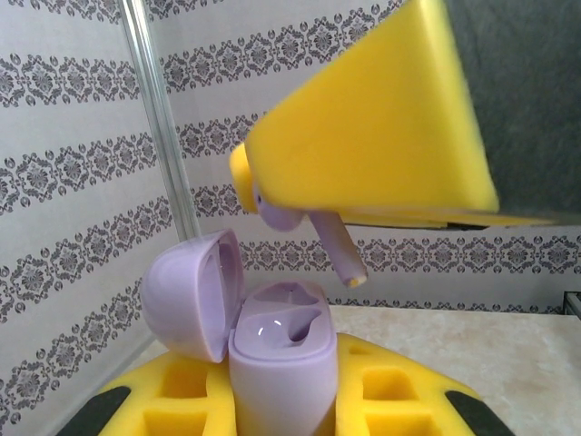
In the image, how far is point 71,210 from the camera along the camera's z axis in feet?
1.854

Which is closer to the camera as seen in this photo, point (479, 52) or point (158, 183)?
point (479, 52)

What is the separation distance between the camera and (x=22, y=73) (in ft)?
1.644

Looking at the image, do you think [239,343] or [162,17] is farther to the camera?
[162,17]

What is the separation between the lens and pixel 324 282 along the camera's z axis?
2.496 ft

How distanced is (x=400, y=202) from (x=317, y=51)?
2.041 feet

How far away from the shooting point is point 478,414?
54 millimetres

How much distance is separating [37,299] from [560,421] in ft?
2.240

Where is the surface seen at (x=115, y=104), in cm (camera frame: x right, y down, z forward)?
(-31.1, -21.4, 65.4)

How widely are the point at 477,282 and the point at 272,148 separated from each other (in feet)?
2.304

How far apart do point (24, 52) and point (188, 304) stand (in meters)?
0.622

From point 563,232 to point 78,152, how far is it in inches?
31.68

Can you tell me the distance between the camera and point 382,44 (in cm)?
5.4

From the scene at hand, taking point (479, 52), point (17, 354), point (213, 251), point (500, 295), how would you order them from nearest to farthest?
point (479, 52)
point (213, 251)
point (17, 354)
point (500, 295)

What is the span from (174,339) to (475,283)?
70.7 centimetres

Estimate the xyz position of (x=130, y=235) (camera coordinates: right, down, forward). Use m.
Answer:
(-0.293, 0.028, 0.677)

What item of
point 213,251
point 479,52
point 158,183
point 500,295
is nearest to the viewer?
point 479,52

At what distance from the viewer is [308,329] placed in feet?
0.236

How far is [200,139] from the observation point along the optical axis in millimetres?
740

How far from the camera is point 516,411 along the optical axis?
41.5 centimetres

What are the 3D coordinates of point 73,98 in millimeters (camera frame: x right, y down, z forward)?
(-342, -199, 575)

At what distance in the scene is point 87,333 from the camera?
0.583 m

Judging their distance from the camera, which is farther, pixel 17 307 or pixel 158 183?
pixel 158 183
